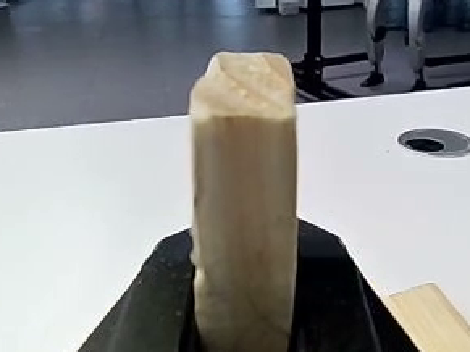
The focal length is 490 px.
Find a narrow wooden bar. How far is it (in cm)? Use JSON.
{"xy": [246, 142], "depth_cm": 5.6}
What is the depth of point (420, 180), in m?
0.30
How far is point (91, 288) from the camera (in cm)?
21.9
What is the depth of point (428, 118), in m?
0.37
